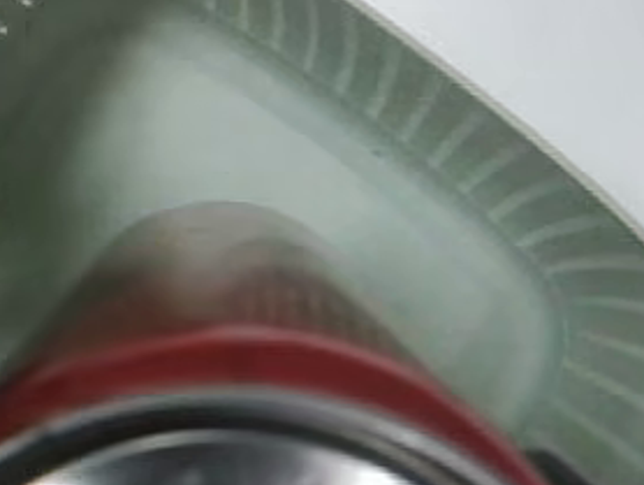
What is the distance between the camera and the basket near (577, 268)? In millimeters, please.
About 325 mm.
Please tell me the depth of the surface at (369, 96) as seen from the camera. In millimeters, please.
About 325 mm.
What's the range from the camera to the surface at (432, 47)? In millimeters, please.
About 332 mm.
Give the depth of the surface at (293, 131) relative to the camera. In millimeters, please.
About 334 mm.
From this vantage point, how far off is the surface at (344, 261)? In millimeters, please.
About 333 mm.
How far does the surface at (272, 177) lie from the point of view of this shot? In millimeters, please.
About 335 mm.
